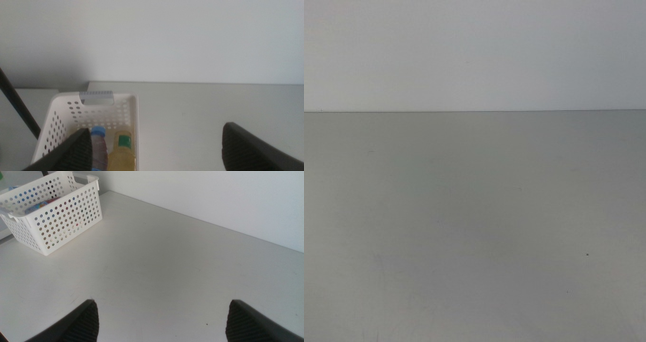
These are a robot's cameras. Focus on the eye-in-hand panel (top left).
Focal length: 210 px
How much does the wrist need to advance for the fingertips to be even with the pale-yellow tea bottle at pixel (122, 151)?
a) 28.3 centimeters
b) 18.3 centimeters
a

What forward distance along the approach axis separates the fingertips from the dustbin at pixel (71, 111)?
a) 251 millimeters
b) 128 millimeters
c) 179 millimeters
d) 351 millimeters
d

